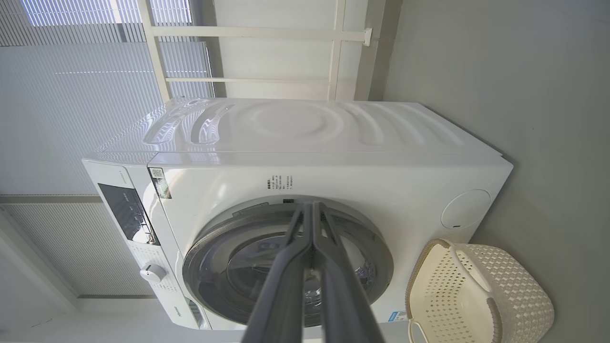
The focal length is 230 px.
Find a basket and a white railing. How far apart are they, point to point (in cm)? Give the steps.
Basket: at (464, 304), depth ≈ 57.7 cm
White railing: at (335, 35), depth ≈ 101.5 cm
Gap across the image ≈ 98.0 cm
Depth gap = 101.5 - 57.7 = 43.8 cm
Straight-line distance = √(gap across the image² + depth gap²) = √(98.0² + 43.8²) = 107.3 cm
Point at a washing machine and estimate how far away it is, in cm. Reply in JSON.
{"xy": [204, 175], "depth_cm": 39.4}
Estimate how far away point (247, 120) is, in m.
0.560
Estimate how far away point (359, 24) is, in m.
1.085
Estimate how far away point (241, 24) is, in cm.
99.4
